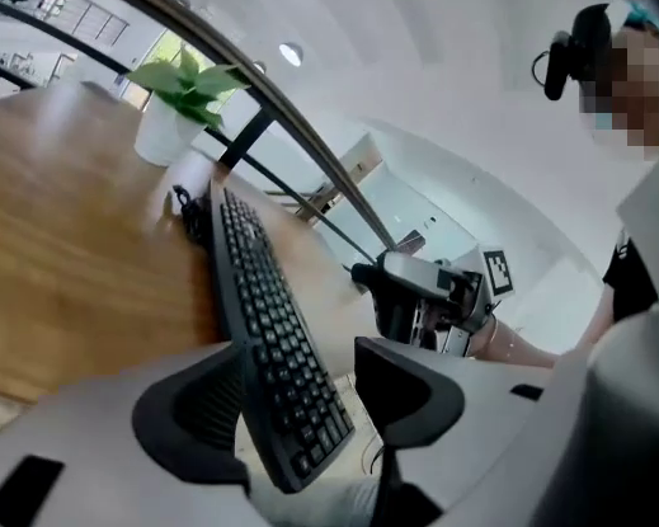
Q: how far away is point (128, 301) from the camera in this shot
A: about 10.6 cm
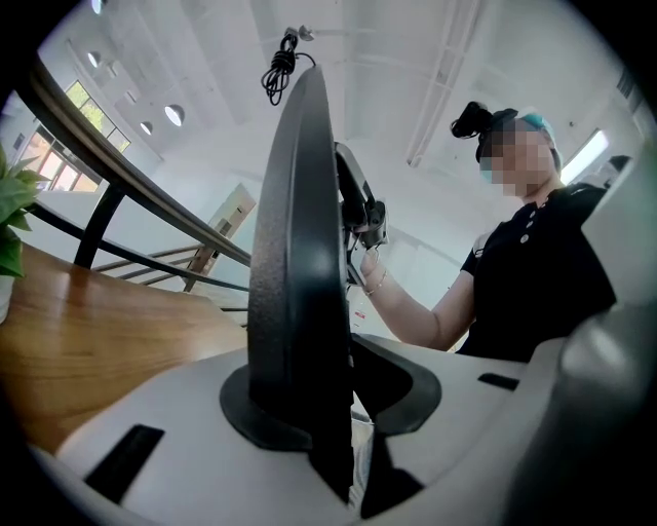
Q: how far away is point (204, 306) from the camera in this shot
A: about 52.7 cm
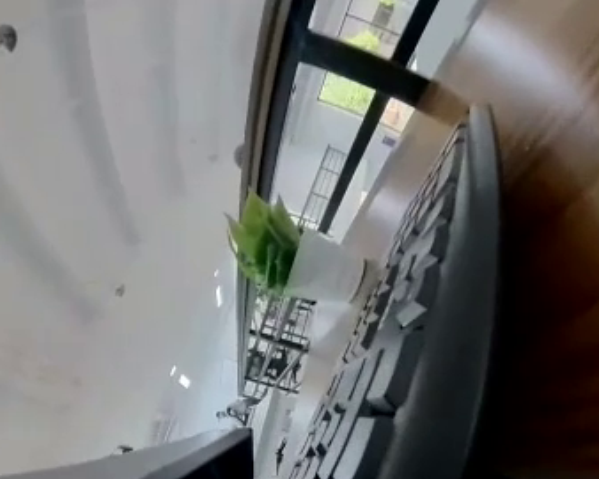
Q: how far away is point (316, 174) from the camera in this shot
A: about 690.7 cm
